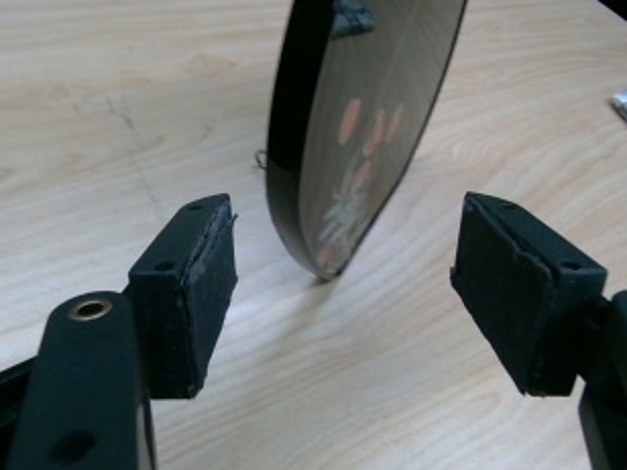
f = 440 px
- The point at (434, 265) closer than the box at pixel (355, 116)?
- No
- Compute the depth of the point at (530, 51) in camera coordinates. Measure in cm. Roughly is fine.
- Its depth is about 46 centimetres.
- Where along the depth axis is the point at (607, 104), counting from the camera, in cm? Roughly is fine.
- Roughly 43 centimetres from the viewpoint.
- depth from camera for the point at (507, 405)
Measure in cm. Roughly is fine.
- I'd estimate 23 centimetres.
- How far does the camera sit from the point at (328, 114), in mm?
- 138 millimetres, roughly.
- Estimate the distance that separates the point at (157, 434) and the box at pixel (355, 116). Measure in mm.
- My estimate is 151 millimetres.
